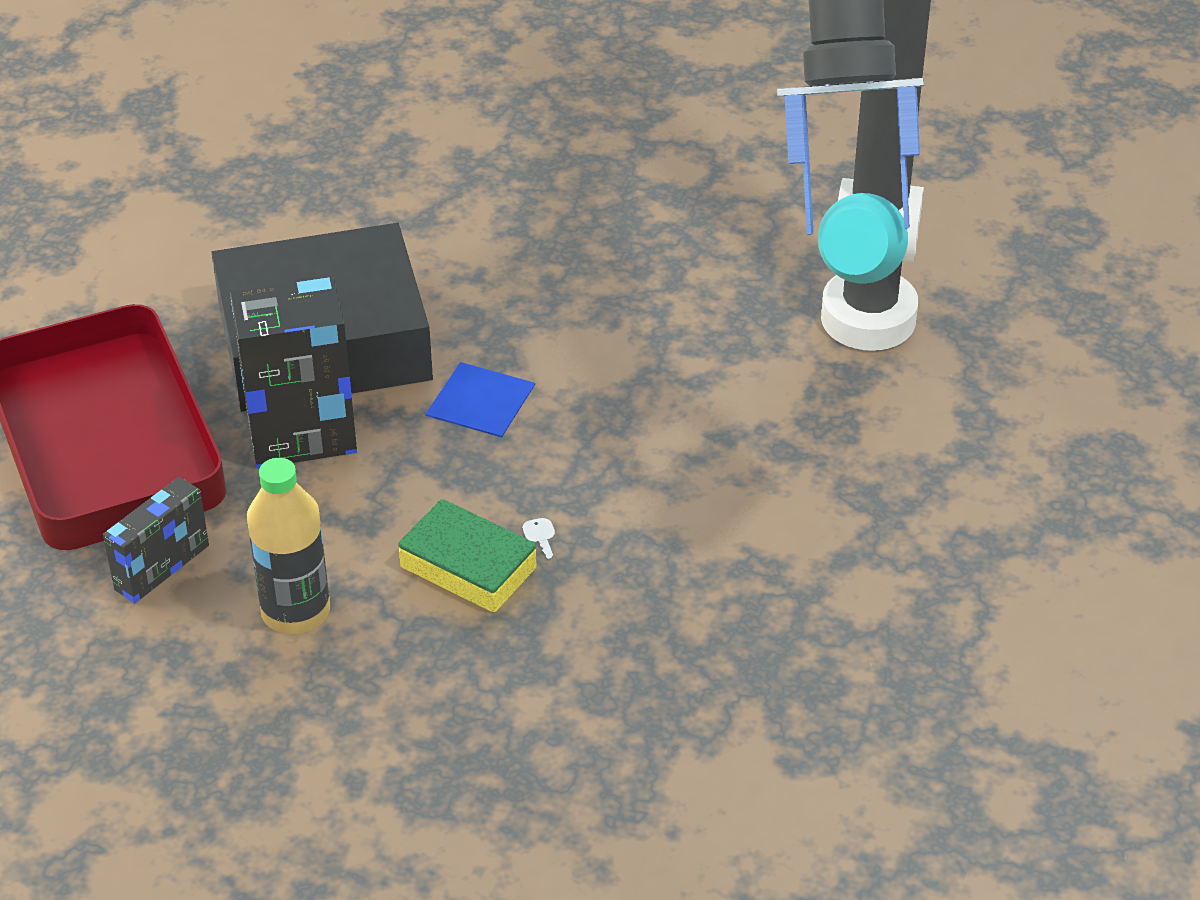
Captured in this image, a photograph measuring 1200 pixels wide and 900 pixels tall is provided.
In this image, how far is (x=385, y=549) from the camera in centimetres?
219.6

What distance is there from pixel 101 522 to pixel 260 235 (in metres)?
0.446

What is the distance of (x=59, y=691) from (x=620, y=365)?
633 mm

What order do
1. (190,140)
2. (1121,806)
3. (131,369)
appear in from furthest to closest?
(190,140) → (131,369) → (1121,806)

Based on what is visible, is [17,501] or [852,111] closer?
[17,501]

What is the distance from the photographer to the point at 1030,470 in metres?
2.267

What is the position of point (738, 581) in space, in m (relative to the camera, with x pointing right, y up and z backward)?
(0.123, -0.117, -2.167)

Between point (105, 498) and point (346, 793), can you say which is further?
point (105, 498)

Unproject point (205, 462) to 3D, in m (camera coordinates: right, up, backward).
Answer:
(-0.368, -0.012, -2.272)

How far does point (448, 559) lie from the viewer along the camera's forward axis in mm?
2144

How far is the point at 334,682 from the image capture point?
2.084 metres

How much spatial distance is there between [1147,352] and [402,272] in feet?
2.400

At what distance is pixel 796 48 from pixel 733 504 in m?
0.728

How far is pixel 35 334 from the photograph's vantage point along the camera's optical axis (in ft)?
7.722

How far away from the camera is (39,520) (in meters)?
2.186

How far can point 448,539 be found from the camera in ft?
7.090

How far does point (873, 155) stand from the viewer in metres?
2.244
